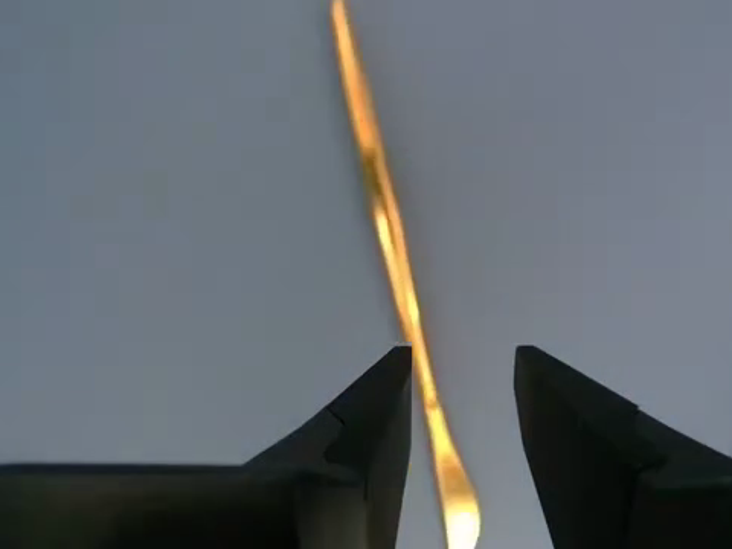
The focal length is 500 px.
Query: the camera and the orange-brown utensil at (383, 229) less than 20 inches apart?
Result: Yep
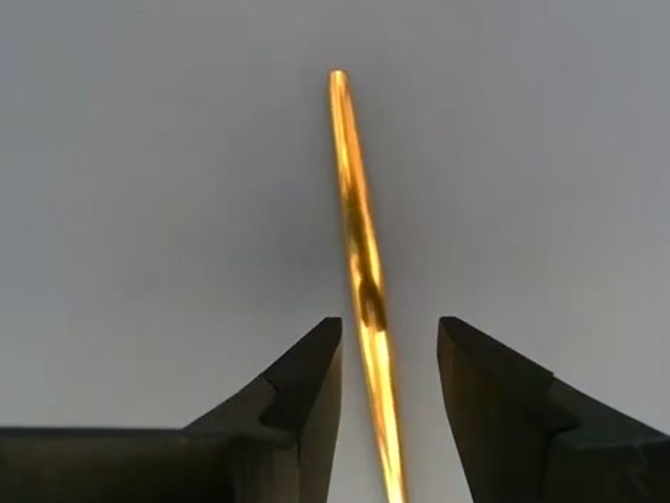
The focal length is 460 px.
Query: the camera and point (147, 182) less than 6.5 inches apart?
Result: Yep
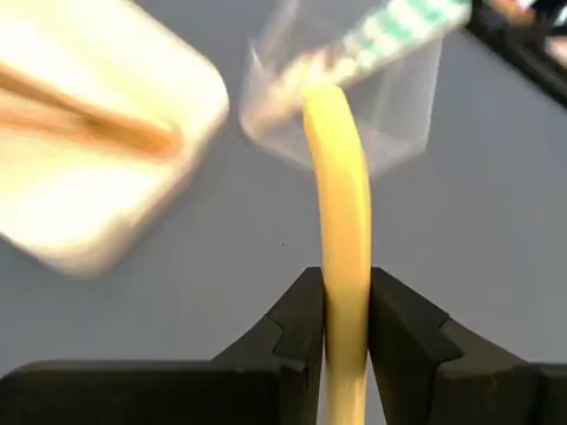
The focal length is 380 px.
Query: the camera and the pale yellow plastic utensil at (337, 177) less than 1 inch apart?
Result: Nope
